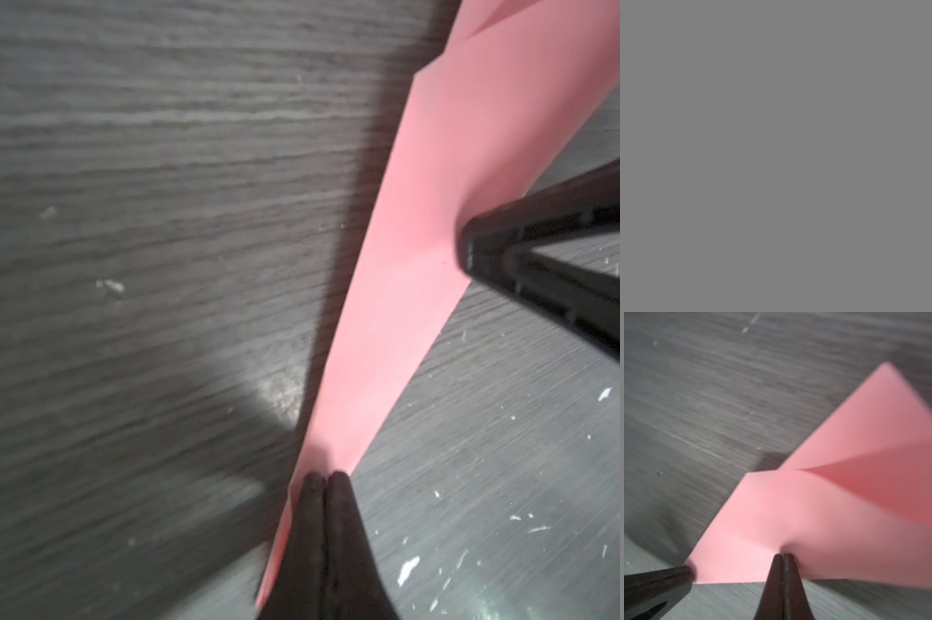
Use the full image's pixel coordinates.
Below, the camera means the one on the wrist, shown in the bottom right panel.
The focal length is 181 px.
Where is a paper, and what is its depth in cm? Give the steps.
Location: (861, 520)
Opposite edges: (872, 582), (885, 363)
Apparent size = √((885 − 872)² + (582 − 363)²) = 219 px
True size ≈ 8.2 cm
Depth = focal length × true size ÷ apparent size = 181 × 8.2 ÷ 219 = 6.8 cm
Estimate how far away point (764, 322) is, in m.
0.07
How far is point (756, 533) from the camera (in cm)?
9.7
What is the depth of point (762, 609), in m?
0.06
